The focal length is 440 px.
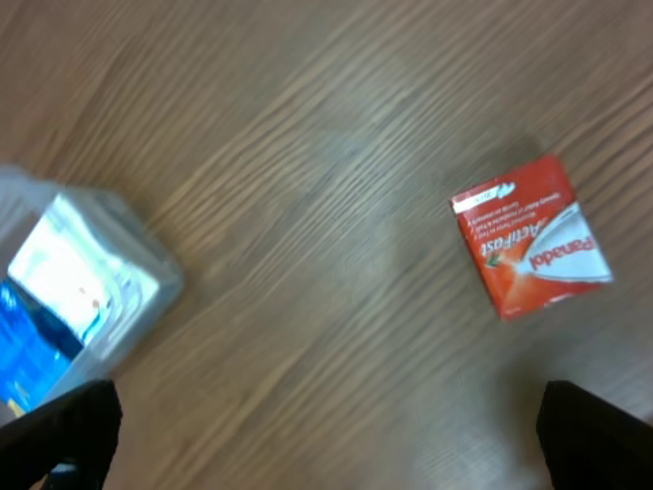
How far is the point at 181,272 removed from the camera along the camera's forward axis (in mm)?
366

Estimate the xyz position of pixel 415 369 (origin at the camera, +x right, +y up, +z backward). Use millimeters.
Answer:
(67, -94, -334)

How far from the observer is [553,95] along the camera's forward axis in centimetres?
29.6

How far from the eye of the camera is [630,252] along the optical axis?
0.967ft

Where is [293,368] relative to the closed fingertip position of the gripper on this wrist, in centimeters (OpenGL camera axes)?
(-2.6, -6.5, -26.2)

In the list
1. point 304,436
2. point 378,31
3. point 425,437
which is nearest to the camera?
point 378,31

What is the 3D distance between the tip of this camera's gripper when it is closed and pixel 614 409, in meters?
0.054

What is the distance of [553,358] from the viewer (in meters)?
0.312

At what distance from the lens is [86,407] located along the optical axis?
0.084 m

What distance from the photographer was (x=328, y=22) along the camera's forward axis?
324 millimetres

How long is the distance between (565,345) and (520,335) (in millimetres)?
30

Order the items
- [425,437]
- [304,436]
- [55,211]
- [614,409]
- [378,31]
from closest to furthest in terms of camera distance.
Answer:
[614,409]
[55,211]
[378,31]
[425,437]
[304,436]

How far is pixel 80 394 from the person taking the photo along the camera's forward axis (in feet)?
0.274

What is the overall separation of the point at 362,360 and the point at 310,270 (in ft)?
0.263

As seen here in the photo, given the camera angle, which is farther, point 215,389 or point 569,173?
point 215,389

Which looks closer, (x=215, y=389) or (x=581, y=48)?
(x=581, y=48)

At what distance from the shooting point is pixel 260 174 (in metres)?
0.347

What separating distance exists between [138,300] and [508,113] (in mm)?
297

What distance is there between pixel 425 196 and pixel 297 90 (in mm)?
125

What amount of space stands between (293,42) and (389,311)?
215mm

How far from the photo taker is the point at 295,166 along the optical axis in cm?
34.0

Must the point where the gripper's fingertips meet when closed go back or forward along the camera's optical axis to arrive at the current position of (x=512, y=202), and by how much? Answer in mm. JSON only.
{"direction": "forward", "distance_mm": 184}

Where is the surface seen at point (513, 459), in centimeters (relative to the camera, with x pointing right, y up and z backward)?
(13.8, -15.8, -32.5)

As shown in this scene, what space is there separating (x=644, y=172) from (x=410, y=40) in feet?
0.590

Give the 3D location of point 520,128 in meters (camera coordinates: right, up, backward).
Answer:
(0.133, 0.080, -0.302)

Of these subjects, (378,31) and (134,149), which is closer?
(378,31)

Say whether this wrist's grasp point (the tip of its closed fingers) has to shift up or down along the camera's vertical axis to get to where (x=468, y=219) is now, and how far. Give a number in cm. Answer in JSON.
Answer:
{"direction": "up", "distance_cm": 5.1}
